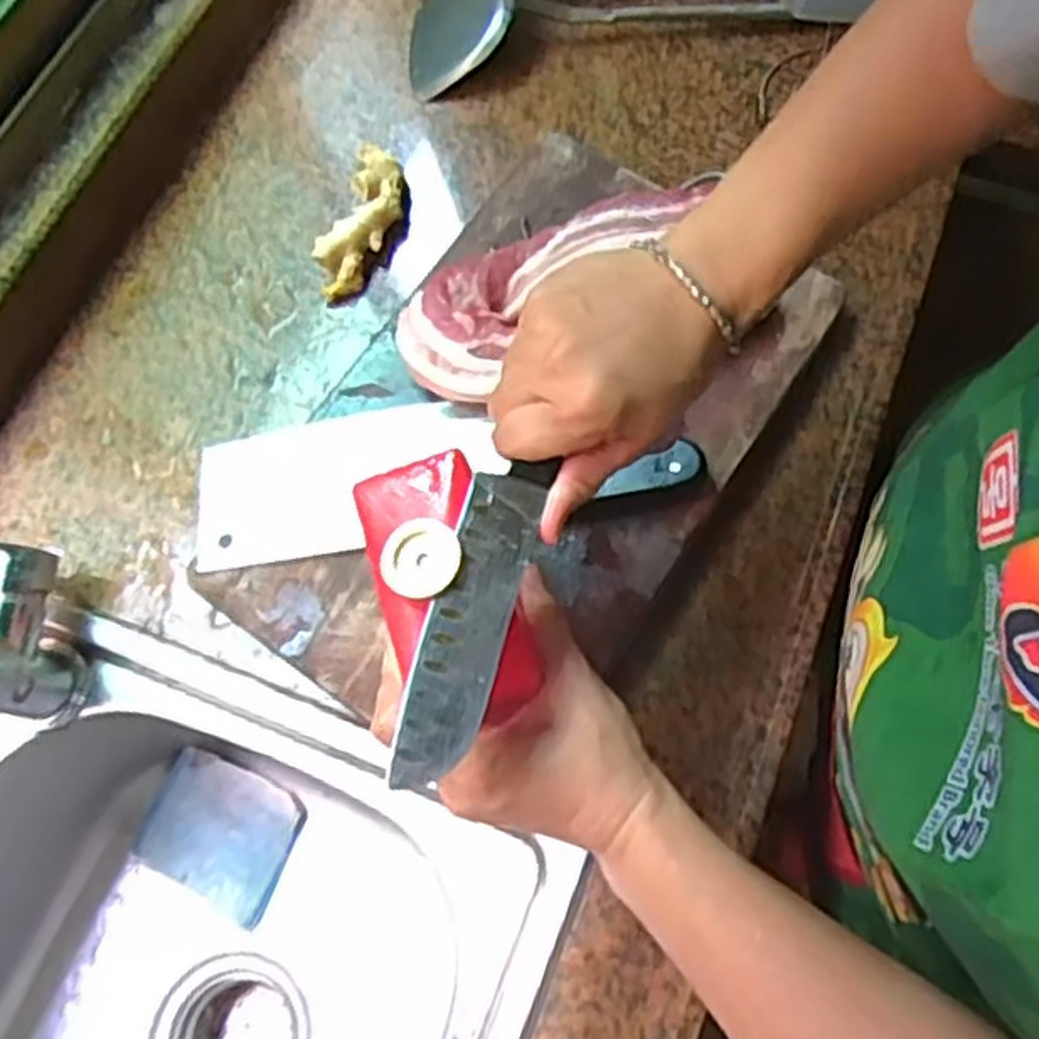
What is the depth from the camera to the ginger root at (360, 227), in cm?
68.2
